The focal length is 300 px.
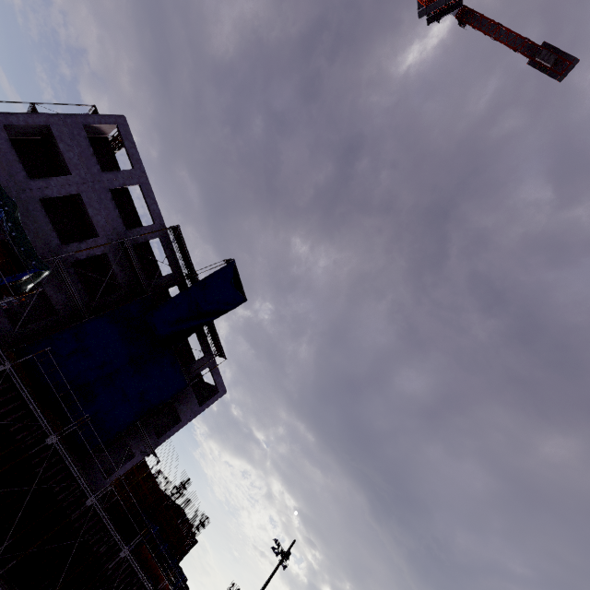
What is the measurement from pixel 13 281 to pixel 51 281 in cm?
1245

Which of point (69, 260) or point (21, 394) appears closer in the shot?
point (21, 394)

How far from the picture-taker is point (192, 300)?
2320 centimetres

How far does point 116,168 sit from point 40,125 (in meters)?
6.52

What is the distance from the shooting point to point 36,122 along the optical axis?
57.3 feet

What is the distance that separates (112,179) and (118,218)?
269 centimetres

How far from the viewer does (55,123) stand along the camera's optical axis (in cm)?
1811

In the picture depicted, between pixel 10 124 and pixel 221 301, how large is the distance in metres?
16.6

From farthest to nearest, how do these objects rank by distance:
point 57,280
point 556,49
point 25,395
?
point 556,49, point 57,280, point 25,395

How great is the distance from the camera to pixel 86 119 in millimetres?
19250

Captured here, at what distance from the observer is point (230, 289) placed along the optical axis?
25859mm

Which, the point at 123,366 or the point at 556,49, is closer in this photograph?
the point at 123,366

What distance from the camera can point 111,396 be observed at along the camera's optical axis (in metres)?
19.5

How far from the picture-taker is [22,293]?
795cm

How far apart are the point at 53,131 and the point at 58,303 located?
10.6 metres

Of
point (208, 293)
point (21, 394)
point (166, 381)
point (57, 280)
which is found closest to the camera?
point (21, 394)

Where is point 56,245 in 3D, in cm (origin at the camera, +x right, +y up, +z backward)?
(-1487, 308, -1841)

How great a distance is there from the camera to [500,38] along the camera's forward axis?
53281 mm

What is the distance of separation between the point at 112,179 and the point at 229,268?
1046cm

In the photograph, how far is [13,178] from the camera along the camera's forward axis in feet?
55.2

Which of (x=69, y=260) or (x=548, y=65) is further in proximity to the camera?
(x=548, y=65)

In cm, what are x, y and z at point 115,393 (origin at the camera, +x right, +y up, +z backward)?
(-1196, -655, -1967)

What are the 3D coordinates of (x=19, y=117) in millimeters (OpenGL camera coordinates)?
(-15770, 10170, -16906)
